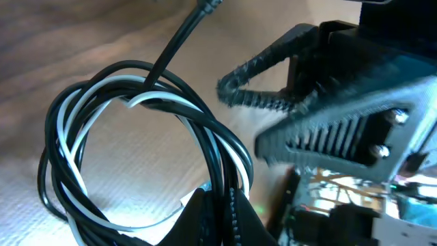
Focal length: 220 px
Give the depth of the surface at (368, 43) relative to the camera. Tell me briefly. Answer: Estimated at 4.6 inches.
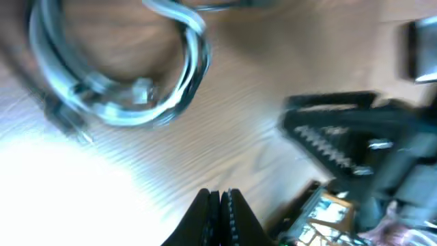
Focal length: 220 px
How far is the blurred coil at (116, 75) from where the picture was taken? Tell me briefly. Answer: The blurred coil at (116, 75) sits about 7.1 inches away.
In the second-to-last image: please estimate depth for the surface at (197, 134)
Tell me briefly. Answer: 4.0 inches or so.
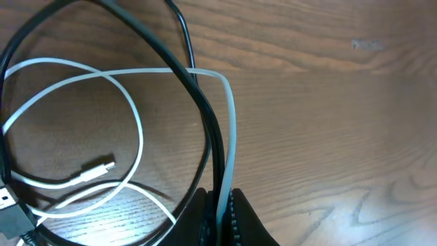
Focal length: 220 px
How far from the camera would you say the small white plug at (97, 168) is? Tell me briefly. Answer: Maybe 6.7 inches.
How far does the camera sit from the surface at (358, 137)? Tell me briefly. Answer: About 12.9 inches from the camera.
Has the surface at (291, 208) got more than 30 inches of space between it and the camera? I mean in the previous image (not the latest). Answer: no
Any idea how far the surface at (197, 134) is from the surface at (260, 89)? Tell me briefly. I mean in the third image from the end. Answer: 14.0 inches or so.
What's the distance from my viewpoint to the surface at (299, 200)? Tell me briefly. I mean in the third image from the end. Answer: It's about 18.7 inches away.
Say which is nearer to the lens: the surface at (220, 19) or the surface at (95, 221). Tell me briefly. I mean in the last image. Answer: Going with the surface at (95, 221).
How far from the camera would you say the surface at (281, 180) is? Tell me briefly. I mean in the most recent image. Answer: 10.1 inches from the camera.
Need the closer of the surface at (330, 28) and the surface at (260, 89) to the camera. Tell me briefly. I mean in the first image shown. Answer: The surface at (330, 28), it seems.
